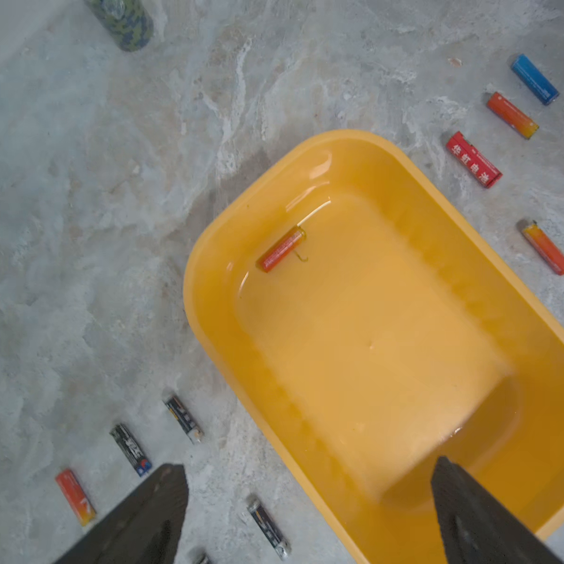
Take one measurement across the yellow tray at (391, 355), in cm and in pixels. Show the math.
Actual size ≈ 16.4 cm
Edge pixels: (284, 462), (506, 266)
Size in the image = sqrt((506 - 284)^2 + (462 - 266)^2) = 296 px
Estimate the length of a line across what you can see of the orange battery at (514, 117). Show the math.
Actual size ≈ 4.1 cm
Edge pixels: (490, 97), (533, 133)
Size in the image = sqrt((533 - 490)^2 + (133 - 97)^2) = 56 px
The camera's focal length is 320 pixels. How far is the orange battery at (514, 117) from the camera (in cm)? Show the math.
Distance = focal length * actual size / size in the image = 320 * 4.1 / 56 = 23.4 cm
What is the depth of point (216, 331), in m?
0.21
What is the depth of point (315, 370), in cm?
24.2
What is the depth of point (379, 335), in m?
0.24
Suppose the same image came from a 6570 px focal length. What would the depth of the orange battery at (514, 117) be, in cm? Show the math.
Distance = focal length * actual size / size in the image = 6570 * 4.1 / 56 = 481.0 cm
